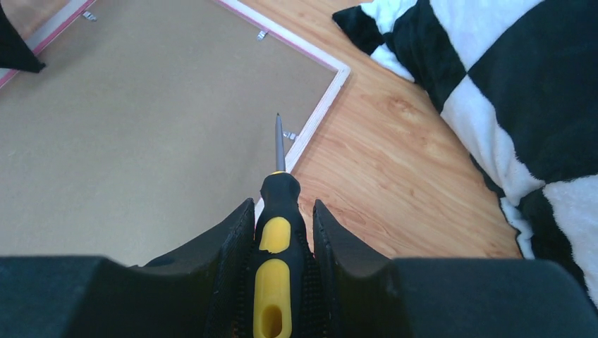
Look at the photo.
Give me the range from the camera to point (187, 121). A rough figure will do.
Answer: Around 35 centimeters.
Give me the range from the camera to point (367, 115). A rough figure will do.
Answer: Around 41 centimeters.
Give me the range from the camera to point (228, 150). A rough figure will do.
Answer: Around 35 centimeters.
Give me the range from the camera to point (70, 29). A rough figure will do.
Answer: Around 36 centimeters.
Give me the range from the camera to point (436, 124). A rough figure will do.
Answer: Around 42 centimeters.
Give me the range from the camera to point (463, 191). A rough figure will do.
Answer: Around 40 centimeters.
